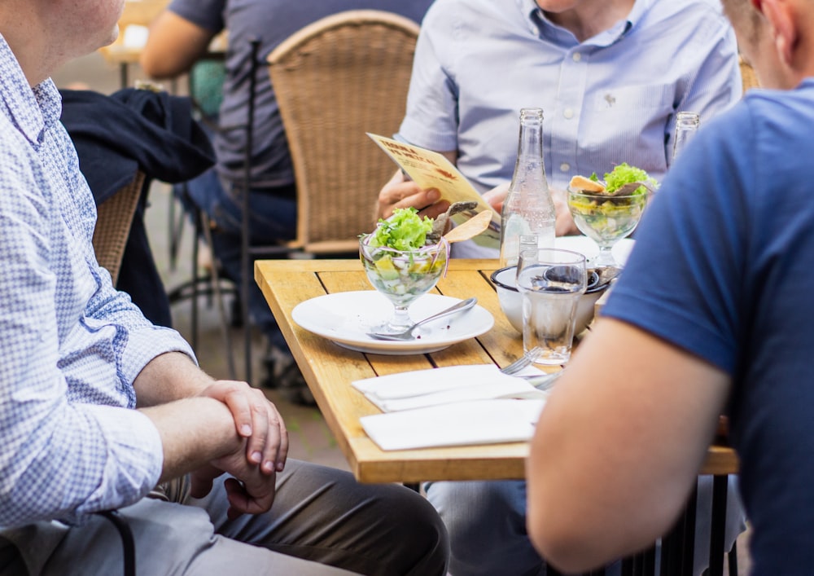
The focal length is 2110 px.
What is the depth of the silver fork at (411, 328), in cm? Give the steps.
Endpoints: (369, 336), (477, 300)
True size ≈ 14.2 cm
Apparent size = √((477 − 369)² + (336 − 300)²) = 114 px
Depth = focal length × true size ÷ apparent size = 2110 × 14.2 ÷ 114 = 262.8 cm
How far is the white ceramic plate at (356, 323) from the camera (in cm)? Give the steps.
Endpoints: (291, 315), (492, 328)
True size ≈ 25.4 cm
Apparent size = √((492 − 291)² + (328 − 315)²) = 201 px
Depth = focal length × true size ÷ apparent size = 2110 × 25.4 ÷ 201 = 266.6 cm
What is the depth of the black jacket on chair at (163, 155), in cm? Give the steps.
Endpoints: (91, 90), (169, 327)
True size ≈ 39.9 cm
Apparent size = √((169 − 91)² + (327 − 90)²) = 250 px
Depth = focal length × true size ÷ apparent size = 2110 × 39.9 ÷ 250 = 336.8 cm
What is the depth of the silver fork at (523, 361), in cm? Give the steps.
Endpoints: (504, 373), (540, 349)
True size ≈ 5.2 cm
Apparent size = √((540 − 504)² + (373 − 349)²) = 43 px
Depth = focal length × true size ÷ apparent size = 2110 × 5.2 ÷ 43 = 255.2 cm
